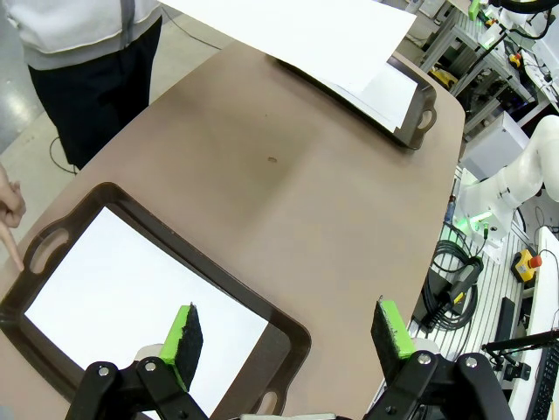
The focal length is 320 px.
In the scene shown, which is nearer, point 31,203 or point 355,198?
point 355,198

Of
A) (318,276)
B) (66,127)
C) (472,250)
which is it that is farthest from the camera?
(472,250)

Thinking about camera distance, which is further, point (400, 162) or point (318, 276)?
point (400, 162)

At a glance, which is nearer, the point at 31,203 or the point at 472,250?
the point at 472,250

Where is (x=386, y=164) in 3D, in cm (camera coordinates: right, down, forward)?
(22.1, -9.7, 61.7)

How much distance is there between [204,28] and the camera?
189.7 centimetres

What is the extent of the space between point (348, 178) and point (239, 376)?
38.8 centimetres

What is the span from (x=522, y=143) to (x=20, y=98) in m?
3.273

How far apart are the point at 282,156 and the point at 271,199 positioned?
0.294ft

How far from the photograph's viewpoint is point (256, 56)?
0.633 meters

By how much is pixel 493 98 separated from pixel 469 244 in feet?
5.414

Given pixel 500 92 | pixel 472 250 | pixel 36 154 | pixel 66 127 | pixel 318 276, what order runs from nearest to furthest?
pixel 318 276 → pixel 66 127 → pixel 472 250 → pixel 36 154 → pixel 500 92

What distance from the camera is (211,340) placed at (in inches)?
15.83

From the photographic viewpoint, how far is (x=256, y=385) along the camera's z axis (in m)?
0.394

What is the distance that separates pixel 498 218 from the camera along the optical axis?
75.0cm

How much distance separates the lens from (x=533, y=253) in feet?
2.851

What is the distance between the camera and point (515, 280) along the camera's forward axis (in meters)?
0.830

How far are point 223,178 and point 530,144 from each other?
0.772 m

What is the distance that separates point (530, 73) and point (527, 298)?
1696 millimetres

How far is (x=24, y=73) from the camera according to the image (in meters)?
1.411

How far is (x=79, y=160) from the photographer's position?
2.416 feet

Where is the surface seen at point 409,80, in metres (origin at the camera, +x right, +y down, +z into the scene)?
(0.352, -0.355, 0.751)

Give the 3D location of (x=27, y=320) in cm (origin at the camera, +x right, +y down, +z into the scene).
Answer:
(-36.0, 15.5, 32.9)
